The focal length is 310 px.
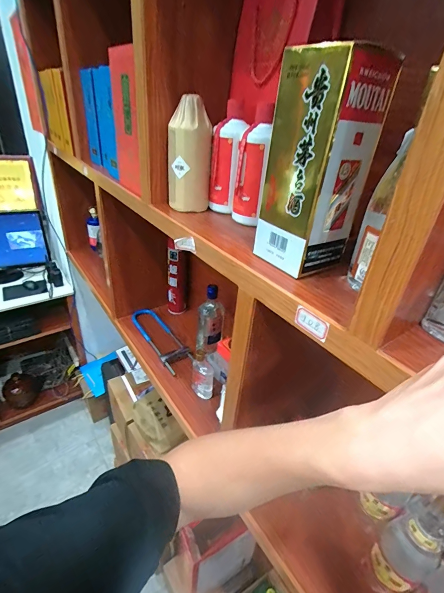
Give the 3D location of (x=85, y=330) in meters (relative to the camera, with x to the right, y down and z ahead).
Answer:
(-0.784, 0.196, 1.805)

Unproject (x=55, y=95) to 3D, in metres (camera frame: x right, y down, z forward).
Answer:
(-0.506, -0.609, 0.952)

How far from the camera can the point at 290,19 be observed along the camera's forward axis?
0.467 metres

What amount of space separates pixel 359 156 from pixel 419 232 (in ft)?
0.517

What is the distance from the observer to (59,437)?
1.829m

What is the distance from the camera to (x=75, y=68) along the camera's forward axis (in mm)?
785

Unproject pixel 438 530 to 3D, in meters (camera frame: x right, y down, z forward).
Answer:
(0.306, 0.331, 0.443)

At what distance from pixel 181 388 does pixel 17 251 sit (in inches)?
53.13

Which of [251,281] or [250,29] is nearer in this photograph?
[251,281]

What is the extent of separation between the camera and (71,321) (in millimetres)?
1720

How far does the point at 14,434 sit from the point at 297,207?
211.4cm

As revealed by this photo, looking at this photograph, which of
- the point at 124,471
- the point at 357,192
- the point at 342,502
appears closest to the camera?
the point at 124,471

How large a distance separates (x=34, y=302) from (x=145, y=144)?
52.19 inches

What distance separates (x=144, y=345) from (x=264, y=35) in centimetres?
83.2

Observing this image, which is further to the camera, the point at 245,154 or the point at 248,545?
the point at 248,545

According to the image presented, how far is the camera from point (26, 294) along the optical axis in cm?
158.0

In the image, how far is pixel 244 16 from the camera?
542mm

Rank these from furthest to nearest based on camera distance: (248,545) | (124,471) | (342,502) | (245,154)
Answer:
(248,545), (342,502), (245,154), (124,471)

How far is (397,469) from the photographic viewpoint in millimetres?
192

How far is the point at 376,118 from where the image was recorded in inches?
13.24

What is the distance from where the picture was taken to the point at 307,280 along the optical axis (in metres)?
0.396

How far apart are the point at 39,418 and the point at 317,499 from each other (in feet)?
5.826

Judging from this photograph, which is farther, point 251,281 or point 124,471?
point 251,281
